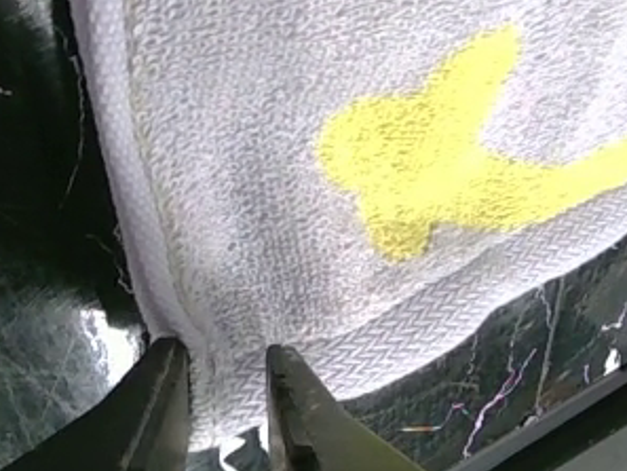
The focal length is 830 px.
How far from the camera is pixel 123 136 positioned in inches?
4.86

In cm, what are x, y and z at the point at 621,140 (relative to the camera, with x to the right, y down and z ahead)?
(7.0, -2.1, 19.4)

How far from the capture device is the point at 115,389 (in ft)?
0.367

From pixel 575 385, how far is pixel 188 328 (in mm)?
171

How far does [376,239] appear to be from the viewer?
0.539 ft

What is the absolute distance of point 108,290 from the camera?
146 mm

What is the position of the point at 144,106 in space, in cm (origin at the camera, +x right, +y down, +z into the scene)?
(-2.6, -1.9, 12.3)

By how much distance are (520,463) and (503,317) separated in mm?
90

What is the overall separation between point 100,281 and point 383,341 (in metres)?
0.064

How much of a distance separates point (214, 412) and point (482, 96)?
81 millimetres

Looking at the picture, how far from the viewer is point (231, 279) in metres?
0.149

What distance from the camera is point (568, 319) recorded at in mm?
248

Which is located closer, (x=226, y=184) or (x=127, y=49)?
(x=127, y=49)

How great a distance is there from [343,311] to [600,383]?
156 mm

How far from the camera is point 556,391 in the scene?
27.1cm

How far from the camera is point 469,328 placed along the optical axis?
7.48 inches

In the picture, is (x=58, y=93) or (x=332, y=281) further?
(x=332, y=281)

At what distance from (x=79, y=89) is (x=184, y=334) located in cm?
5.0

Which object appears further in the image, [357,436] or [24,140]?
[24,140]

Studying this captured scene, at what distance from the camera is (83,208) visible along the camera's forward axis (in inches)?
5.26

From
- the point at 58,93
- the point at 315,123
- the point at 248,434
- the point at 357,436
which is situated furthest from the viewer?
the point at 248,434

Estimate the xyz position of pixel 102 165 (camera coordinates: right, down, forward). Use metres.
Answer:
(-0.034, -0.011, 0.131)

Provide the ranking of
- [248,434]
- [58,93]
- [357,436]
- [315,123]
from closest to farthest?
[357,436], [58,93], [315,123], [248,434]
